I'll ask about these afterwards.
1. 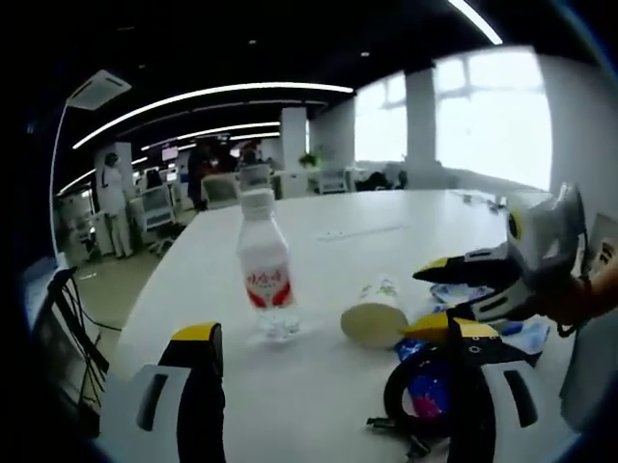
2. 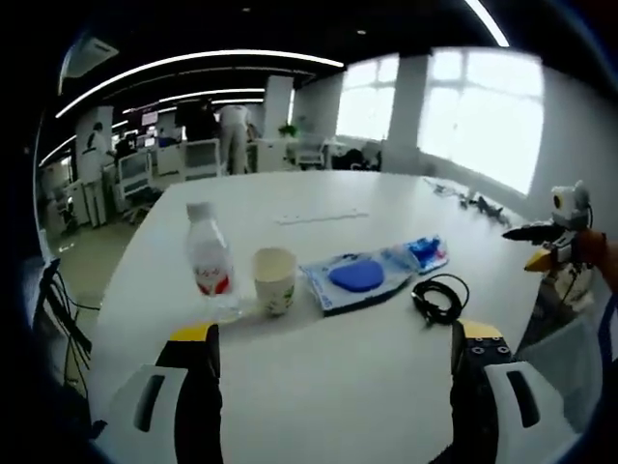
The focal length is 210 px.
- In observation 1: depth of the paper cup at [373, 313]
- about 0.200 m
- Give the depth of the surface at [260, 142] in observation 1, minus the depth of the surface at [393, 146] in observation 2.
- 3.675 m
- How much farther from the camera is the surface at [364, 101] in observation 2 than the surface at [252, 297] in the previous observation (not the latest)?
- 2.983 m
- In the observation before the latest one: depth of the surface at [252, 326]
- about 0.248 m
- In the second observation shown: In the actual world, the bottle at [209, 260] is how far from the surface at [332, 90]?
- about 5.041 m
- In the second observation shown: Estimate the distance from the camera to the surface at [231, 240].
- about 0.434 m
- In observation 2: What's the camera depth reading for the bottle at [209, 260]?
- about 0.198 m
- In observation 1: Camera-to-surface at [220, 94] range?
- about 3.319 m
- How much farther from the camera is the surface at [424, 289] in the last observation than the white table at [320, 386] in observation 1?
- 0.187 m
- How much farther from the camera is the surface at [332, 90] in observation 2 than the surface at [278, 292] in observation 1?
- 3.681 m
